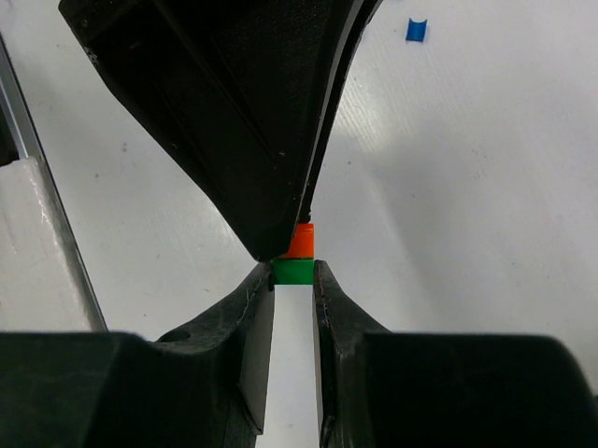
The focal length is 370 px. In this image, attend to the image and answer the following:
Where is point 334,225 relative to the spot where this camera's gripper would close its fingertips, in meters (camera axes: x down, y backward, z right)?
(-0.015, -0.186, 0.031)

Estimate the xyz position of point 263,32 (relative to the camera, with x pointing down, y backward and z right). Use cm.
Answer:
(-4.6, -8.8, -1.0)

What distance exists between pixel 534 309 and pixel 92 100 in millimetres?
463

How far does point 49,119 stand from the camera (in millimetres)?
375

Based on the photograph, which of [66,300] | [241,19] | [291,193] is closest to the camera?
[241,19]

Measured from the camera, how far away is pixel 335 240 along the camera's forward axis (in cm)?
33.5

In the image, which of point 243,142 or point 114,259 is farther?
point 114,259

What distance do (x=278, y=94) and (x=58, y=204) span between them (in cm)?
37.0

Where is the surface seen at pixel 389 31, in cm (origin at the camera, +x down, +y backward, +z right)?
(-17.6, -33.5, 7.6)

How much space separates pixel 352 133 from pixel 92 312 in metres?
0.308

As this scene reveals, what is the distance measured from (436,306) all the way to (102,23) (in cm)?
31.3

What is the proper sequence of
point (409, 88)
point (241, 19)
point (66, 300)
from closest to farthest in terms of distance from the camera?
point (241, 19) < point (409, 88) < point (66, 300)

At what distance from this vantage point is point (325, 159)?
33.9 cm

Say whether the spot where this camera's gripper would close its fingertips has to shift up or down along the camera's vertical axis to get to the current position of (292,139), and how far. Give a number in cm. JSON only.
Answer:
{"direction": "up", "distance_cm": 4.1}

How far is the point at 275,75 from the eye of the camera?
3.64 inches

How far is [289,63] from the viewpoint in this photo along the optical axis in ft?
0.297

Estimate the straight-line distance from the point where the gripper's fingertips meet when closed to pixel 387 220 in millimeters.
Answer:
198

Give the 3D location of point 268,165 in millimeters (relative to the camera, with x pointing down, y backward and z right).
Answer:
(-16, -105, -11)

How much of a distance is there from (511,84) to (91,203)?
41.3 centimetres

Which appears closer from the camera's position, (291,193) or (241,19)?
(241,19)

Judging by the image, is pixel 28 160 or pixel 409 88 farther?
pixel 28 160

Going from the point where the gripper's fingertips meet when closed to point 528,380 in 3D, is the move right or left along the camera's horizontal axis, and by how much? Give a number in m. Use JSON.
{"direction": "right", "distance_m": 0.025}

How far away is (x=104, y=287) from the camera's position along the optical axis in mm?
361

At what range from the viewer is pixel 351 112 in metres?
0.337

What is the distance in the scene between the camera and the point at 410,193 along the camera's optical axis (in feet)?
1.076

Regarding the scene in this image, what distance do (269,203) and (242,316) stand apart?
37 mm

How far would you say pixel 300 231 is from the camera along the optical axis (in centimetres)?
13.7
